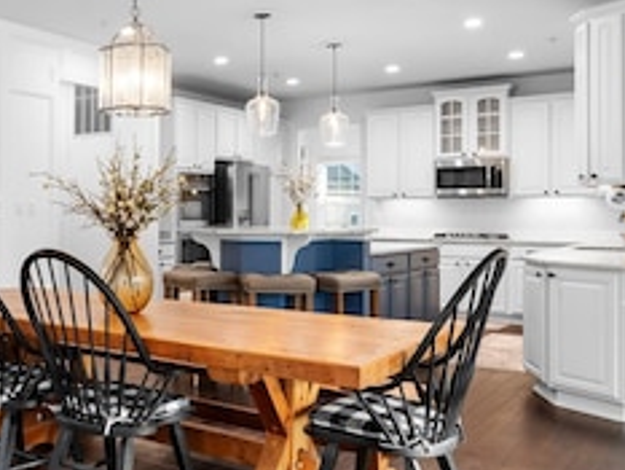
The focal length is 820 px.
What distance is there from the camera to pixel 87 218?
6442mm

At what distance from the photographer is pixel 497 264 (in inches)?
110

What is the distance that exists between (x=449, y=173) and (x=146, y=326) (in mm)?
6477

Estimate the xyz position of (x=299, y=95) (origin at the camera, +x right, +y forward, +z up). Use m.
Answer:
(-0.22, 9.82, 1.63)

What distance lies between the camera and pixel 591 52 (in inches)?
213

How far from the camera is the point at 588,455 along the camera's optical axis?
4.30m

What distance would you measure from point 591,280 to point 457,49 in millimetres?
3094

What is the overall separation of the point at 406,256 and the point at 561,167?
2122mm

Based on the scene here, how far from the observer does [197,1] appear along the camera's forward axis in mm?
5435

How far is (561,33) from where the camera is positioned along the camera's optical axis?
713 cm

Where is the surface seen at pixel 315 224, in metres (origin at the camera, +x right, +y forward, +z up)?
(-0.04, 9.93, 0.13)

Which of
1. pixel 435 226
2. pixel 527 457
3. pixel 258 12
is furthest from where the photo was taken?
pixel 435 226

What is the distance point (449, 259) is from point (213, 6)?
4393mm

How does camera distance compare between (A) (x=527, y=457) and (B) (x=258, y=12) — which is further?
(B) (x=258, y=12)

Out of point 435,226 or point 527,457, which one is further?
point 435,226

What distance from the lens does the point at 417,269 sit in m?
8.02

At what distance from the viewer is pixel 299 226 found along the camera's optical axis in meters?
7.28

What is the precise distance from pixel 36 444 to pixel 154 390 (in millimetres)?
1183

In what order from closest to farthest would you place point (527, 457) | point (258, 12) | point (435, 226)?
point (527, 457) → point (258, 12) → point (435, 226)

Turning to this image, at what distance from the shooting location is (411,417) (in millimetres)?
2814

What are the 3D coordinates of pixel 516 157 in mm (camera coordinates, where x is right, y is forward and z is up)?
(1906, 9024, 787)

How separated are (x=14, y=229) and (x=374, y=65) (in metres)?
3.95
